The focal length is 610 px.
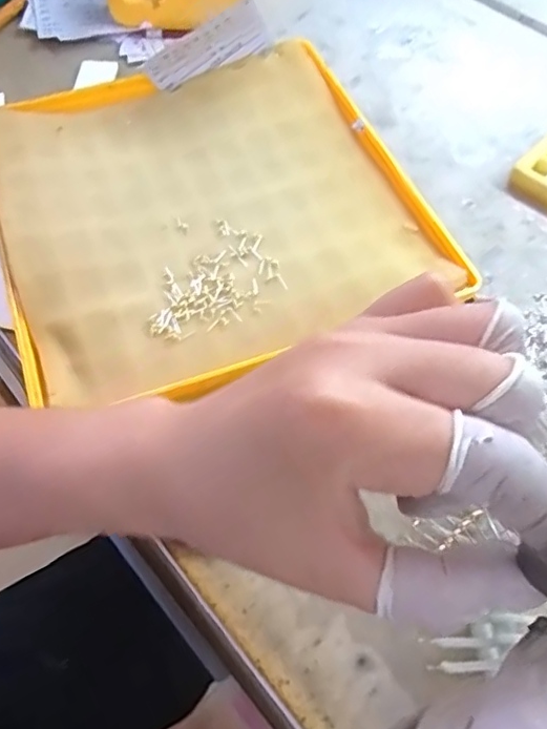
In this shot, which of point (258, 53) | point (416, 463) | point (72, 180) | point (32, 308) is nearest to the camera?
point (416, 463)

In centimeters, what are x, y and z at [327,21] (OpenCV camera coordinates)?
(5.4, -34.7, 60.9)

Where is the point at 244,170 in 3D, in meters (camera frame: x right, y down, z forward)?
(-0.021, -0.139, 0.432)

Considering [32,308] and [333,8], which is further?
[333,8]

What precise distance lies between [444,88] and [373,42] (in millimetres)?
91

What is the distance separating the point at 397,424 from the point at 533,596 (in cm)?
5.7

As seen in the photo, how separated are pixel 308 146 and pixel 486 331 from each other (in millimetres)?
327

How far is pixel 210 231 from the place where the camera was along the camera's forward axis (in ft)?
1.32

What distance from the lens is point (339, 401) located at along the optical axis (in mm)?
140

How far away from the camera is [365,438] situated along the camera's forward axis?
139mm

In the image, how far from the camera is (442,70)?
0.57m

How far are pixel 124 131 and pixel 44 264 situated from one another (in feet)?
0.46

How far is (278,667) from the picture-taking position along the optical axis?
296 millimetres

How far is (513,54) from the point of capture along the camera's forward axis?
0.59m

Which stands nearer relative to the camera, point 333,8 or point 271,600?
point 271,600

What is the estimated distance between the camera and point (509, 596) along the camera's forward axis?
154mm

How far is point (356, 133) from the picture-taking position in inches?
17.73

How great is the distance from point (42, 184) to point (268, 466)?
1.090ft

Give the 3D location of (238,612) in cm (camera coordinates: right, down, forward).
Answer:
(-1.8, 12.3, 30.9)

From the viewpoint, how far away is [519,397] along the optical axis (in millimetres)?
143

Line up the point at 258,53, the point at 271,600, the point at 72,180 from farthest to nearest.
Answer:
the point at 258,53 → the point at 72,180 → the point at 271,600

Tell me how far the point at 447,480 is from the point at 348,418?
25 millimetres

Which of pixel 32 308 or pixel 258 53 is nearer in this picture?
pixel 32 308
